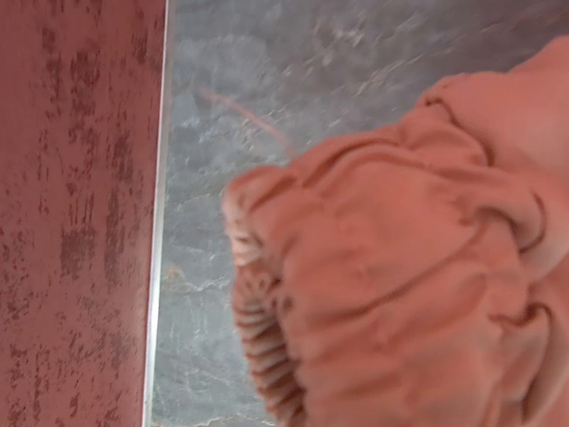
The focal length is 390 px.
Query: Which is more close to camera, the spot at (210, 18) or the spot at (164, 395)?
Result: The spot at (210, 18)
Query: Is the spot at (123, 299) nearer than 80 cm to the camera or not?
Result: Yes
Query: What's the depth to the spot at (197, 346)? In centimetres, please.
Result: Around 38.7 cm
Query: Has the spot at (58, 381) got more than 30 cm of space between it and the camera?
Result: Yes
